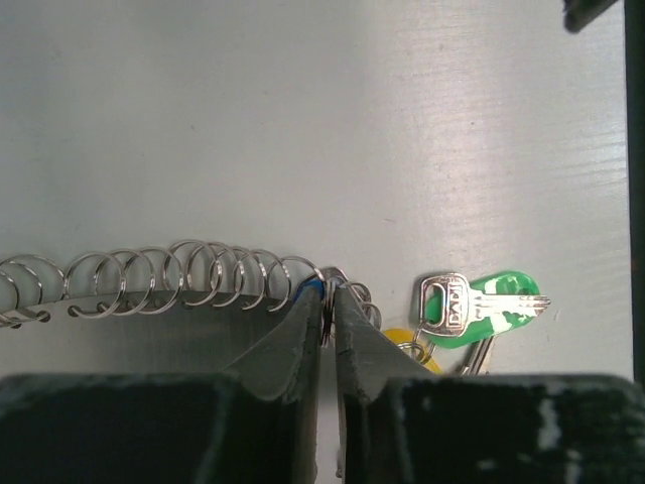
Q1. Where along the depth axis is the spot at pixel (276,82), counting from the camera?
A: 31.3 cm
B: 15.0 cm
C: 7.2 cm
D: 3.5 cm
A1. B: 15.0 cm

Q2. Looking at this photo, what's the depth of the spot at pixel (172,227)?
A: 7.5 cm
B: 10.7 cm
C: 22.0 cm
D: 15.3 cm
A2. D: 15.3 cm

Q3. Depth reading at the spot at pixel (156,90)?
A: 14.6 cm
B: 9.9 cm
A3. A: 14.6 cm

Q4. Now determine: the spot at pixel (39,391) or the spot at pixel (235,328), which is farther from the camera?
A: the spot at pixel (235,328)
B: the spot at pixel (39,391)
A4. A: the spot at pixel (235,328)

